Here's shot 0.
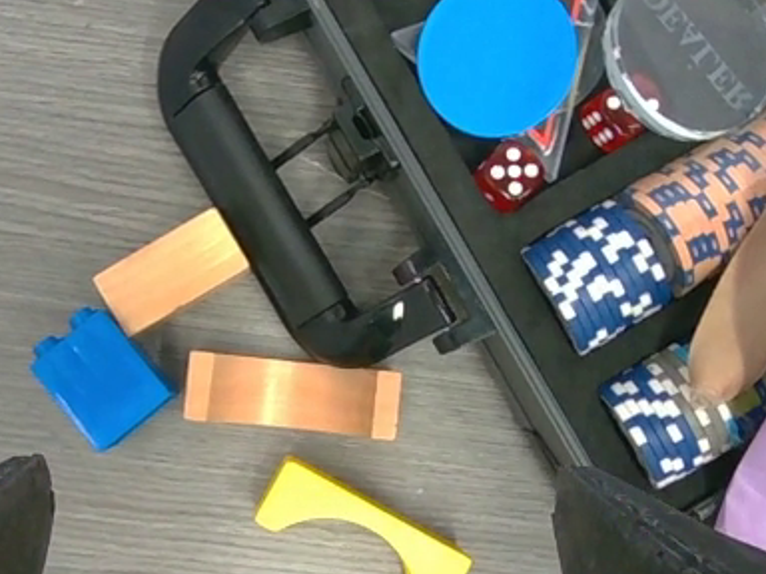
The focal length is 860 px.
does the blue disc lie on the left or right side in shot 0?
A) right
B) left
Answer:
A) right
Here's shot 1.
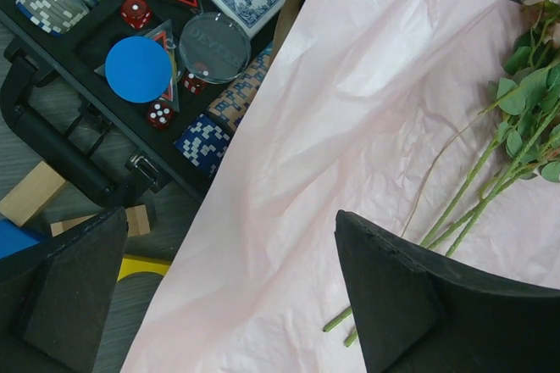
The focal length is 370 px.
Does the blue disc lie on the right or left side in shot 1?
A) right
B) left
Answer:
B) left
